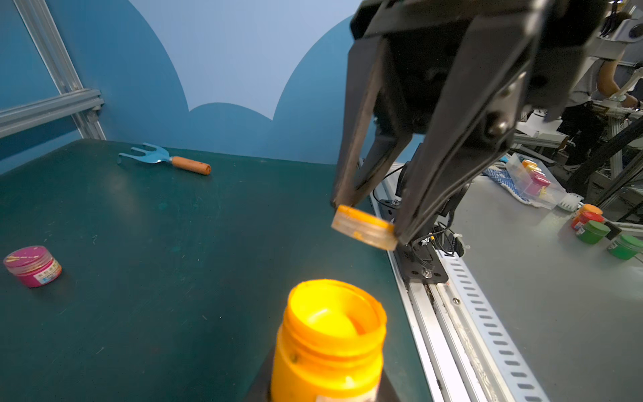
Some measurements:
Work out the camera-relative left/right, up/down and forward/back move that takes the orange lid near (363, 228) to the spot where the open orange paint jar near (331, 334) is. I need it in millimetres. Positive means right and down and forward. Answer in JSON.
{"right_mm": -19, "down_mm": 25, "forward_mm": -46}
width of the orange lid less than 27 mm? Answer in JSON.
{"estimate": true}
